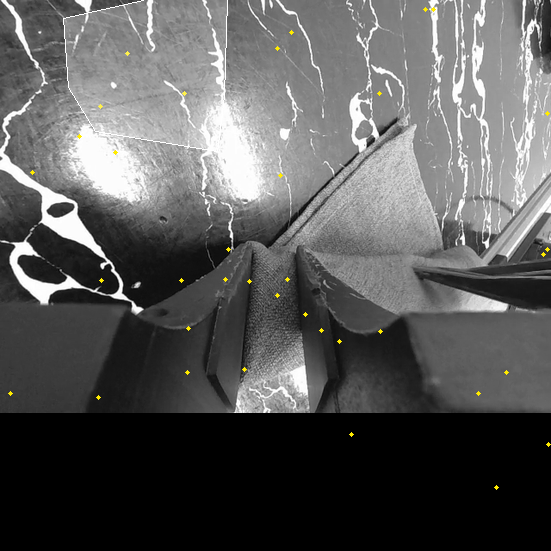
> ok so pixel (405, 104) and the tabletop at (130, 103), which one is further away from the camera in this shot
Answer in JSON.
{"answer": "pixel (405, 104)"}
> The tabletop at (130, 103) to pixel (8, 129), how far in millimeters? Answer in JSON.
{"answer_mm": 36}
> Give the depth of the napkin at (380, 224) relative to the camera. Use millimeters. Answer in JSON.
{"answer_mm": 214}
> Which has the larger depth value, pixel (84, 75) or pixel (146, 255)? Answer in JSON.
{"answer": "pixel (146, 255)"}
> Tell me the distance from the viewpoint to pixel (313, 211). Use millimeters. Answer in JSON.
{"answer_mm": 177}
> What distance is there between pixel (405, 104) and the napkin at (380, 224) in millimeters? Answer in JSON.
{"answer_mm": 83}
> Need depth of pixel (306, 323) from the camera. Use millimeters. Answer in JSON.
{"answer_mm": 106}
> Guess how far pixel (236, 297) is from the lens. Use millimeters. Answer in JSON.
{"answer_mm": 96}
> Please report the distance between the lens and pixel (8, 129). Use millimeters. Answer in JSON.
{"answer_mm": 95}
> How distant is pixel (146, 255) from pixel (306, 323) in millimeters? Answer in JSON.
{"answer_mm": 64}
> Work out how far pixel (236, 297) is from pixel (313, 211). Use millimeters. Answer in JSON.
{"answer_mm": 90}
